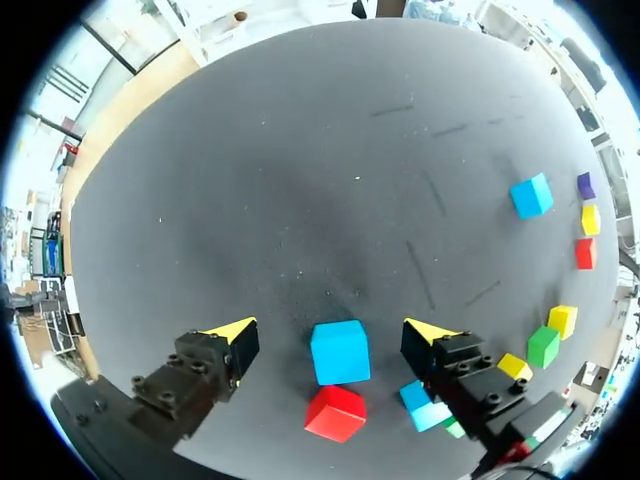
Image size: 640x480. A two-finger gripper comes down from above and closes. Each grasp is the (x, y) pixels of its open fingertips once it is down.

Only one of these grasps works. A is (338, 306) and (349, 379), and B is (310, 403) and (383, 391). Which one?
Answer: A

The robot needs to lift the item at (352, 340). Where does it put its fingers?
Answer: [[300, 351], [381, 339]]

